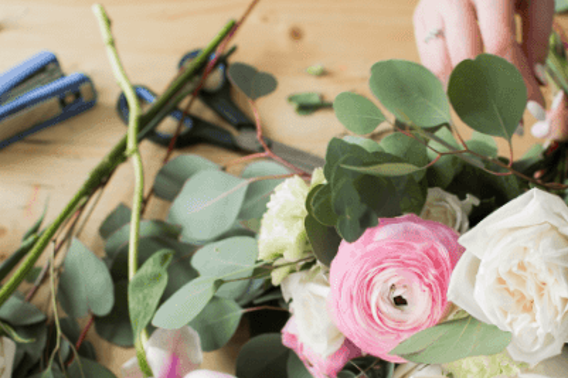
| nearer the camera, the white rose at (538, 278) or the flower stem at (106, 169) | The white rose. |
| the scissors at (225, 112) observed depth | 25 inches. |
